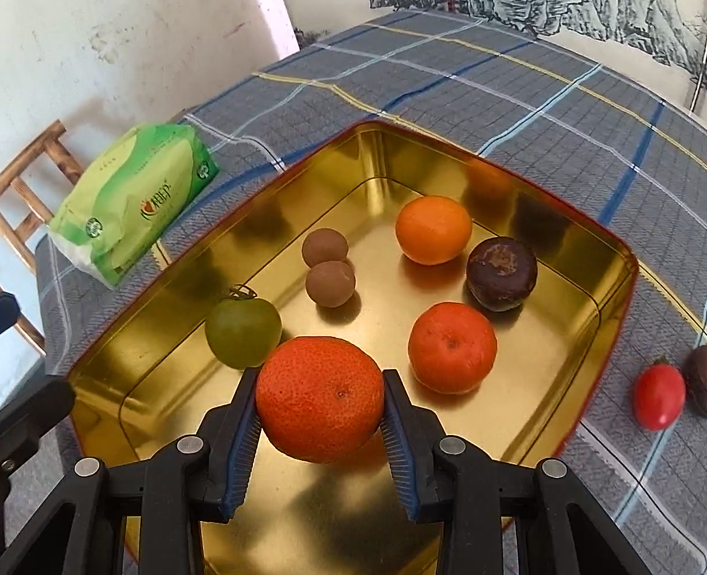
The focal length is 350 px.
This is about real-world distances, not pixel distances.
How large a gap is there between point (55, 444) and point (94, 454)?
85mm

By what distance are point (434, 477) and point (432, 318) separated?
3.10 inches

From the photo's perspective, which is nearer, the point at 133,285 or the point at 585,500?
the point at 585,500

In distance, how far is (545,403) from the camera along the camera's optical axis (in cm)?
14.5

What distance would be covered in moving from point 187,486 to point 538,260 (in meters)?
0.20

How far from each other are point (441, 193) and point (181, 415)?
19.9 cm

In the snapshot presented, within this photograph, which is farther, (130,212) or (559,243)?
(130,212)

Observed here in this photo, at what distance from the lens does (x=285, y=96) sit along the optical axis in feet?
1.11

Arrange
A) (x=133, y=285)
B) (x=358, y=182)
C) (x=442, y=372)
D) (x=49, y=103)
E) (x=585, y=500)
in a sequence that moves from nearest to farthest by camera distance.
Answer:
1. (x=585, y=500)
2. (x=442, y=372)
3. (x=133, y=285)
4. (x=358, y=182)
5. (x=49, y=103)

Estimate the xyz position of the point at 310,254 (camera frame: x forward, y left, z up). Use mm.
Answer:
(190, 23, 18)

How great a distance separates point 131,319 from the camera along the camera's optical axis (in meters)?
0.15

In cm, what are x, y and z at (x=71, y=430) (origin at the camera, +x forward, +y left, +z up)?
(15.0, 16.7, -8.8)

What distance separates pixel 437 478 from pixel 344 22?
0.94 m

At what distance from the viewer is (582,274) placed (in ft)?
0.52

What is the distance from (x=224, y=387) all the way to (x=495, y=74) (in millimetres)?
391

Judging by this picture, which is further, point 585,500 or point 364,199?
point 364,199

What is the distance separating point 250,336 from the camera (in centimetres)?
15.5

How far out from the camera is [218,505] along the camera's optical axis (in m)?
0.06

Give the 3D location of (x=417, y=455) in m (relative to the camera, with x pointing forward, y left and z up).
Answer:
(0.079, -0.016, -0.041)

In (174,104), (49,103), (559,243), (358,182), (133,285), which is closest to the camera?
(559,243)

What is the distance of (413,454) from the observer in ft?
0.26

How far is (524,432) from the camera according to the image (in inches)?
5.50

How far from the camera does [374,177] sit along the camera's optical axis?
9.15 inches
